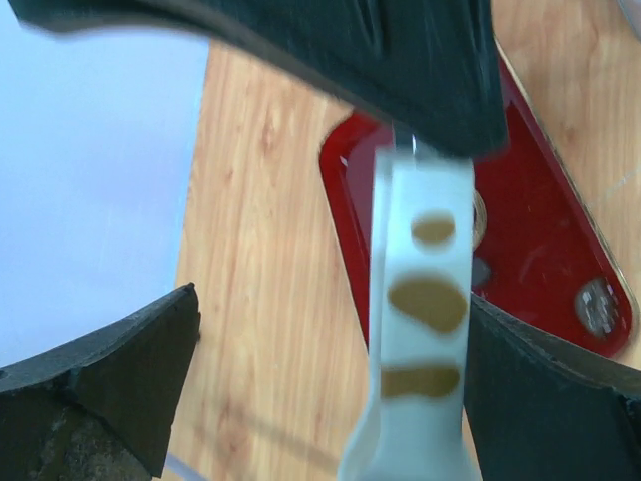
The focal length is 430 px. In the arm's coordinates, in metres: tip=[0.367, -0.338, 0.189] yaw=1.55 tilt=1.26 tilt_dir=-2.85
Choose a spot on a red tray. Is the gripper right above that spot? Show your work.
Red tray: at (542, 250)
Going straight down, the gripper lands at: (512, 322)
Offset right in the picture ≈ 0.023 m
Offset up in the picture ≈ 0.041 m
Picture right, in the arm's axes = (cos(yaw), sin(yaw)) = (cos(1.55), sin(1.55)) = (0.021, 1.000)
Picture up, in the arm's axes = (-sin(yaw), cos(yaw)) = (-1.000, 0.021)
Move = offset right × picture right + offset up × picture up = 0.023 × (0.021, 1.000) + 0.041 × (-1.000, 0.021) = (-0.041, 0.024) m
Target = tip + move = (0.367, -0.338) + (-0.041, 0.024) = (0.326, -0.314) m
Length of the move = √((-0.041)² + 0.024²) = 0.048 m
Lined up (within 0.02 m)? 0.048 ≥ 0.02, so no
